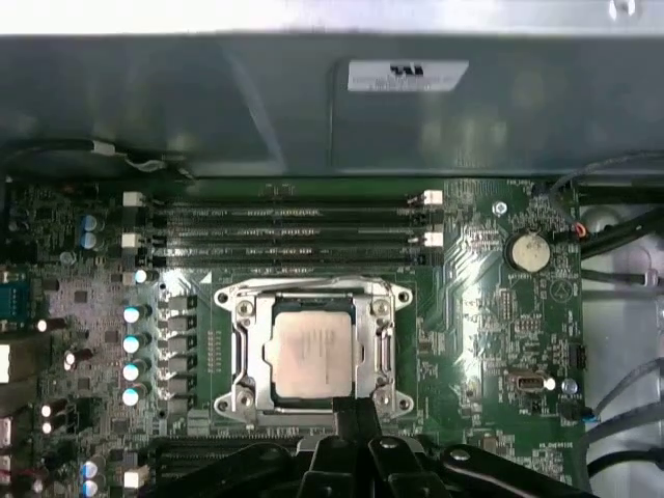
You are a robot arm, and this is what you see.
depth to the point at (311, 216): 0.22 m.
far object the point at (300, 60) vs the point at (166, 414): The point at (166, 414).
depth to the point at (439, 132): 0.15 m.
depth of the point at (607, 319): 0.23 m.
